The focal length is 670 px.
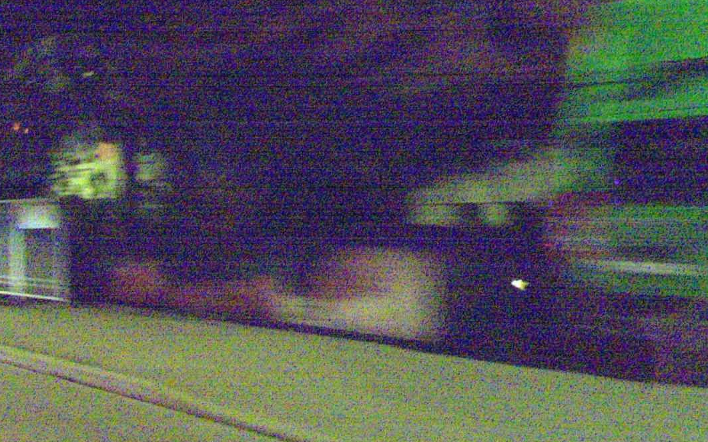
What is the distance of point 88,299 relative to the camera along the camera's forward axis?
31.5 feet

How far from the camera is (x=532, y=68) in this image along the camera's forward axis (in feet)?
19.5

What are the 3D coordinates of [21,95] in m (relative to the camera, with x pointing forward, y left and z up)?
(11.07, 5.90, 2.17)

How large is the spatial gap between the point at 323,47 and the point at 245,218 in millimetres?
2784

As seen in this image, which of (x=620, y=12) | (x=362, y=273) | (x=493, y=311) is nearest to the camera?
(x=620, y=12)

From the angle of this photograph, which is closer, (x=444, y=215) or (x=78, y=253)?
(x=78, y=253)

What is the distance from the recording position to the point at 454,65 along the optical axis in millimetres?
5965

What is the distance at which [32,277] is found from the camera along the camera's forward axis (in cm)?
972

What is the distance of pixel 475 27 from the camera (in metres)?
5.27

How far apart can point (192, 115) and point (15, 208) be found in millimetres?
3232

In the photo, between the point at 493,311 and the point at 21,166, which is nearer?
the point at 493,311

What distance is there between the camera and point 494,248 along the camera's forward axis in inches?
329

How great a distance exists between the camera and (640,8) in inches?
231

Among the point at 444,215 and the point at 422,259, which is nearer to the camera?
the point at 422,259

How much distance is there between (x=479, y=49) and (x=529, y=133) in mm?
3300

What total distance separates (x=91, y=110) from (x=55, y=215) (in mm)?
2468

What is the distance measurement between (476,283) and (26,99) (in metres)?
8.57

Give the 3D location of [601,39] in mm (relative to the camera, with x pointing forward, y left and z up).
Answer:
(6286, -2167, 1576)

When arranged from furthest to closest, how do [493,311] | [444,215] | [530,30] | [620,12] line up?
[444,215]
[493,311]
[530,30]
[620,12]

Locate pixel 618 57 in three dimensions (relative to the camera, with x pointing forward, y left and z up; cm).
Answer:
(590, -217, 133)

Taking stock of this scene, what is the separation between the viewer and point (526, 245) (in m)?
9.12

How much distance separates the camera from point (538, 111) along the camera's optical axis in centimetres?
852

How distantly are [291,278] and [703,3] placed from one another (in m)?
4.62
